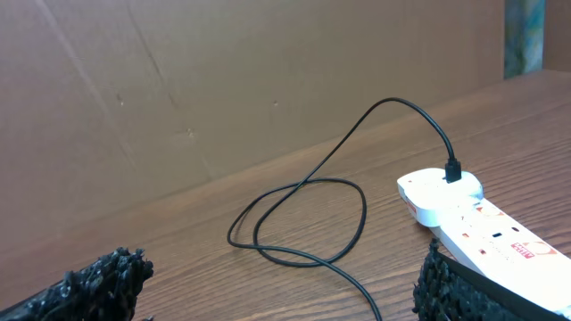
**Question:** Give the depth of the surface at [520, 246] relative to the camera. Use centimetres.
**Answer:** 24 centimetres

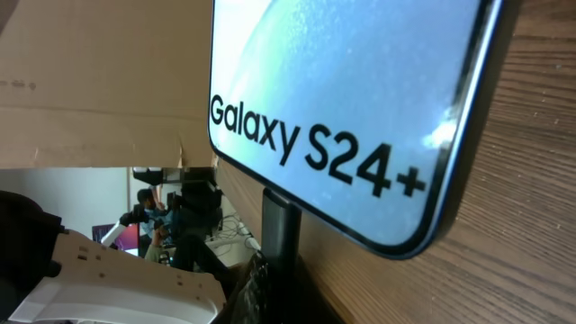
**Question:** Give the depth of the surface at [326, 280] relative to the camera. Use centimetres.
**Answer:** 42 centimetres

